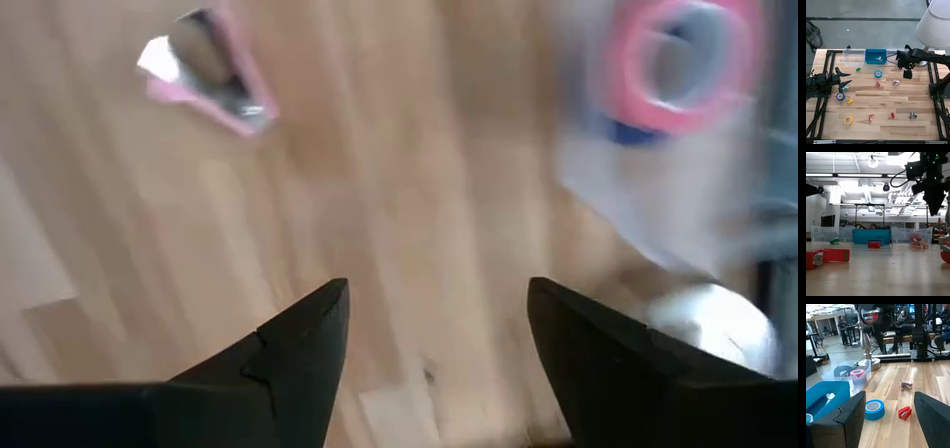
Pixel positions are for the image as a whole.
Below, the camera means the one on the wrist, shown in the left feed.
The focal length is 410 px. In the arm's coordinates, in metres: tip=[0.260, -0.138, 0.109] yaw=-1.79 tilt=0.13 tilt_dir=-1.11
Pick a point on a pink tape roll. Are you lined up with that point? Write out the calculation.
Pink tape roll: pixel (680, 62)
Going straight down, the gripper lands at: (405, 201)
Gap right in the image ~ 0.107 m
Gap up in the image ~ 0.067 m
Image right, in the arm's axes = (cos(yaw), sin(yaw)) = (cos(-1.79), sin(-1.79)) = (-0.217, -0.976)
Image up, in the arm's axes = (-sin(yaw), cos(yaw)) = (0.976, -0.217)
Move = gap right * image right + gap up * image up = 0.107 * (-0.217, -0.976) + 0.067 * (0.976, -0.217) = (0.042, -0.119) m
Goal = tip + move = (0.260, -0.138) + (0.042, -0.119) = (0.302, -0.257) m
Length of the move = sqrt(0.042**2 + (-0.119)**2) = 0.126 m
Lined up (within 0.02 m)? 0.126 >= 0.02, so no
